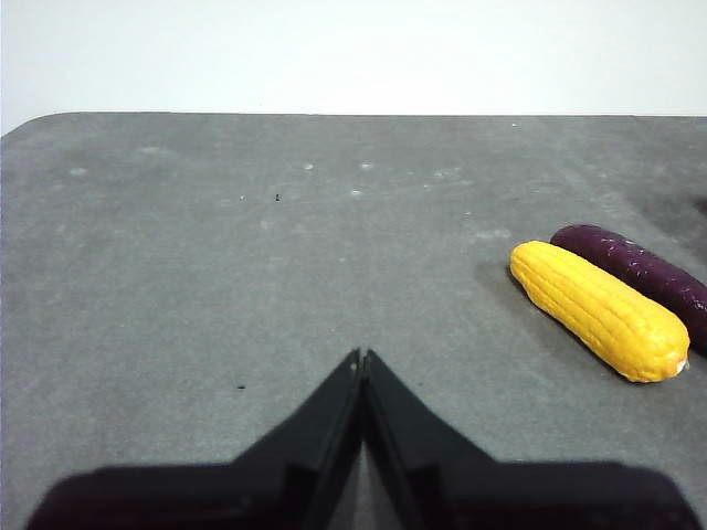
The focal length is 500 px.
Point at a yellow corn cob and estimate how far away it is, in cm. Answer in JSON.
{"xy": [626, 328], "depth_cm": 28.1}
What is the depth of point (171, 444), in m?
0.24
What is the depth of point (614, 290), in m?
0.30
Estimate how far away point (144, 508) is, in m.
0.05
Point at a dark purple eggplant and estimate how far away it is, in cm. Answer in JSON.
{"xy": [656, 278], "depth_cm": 32.3}
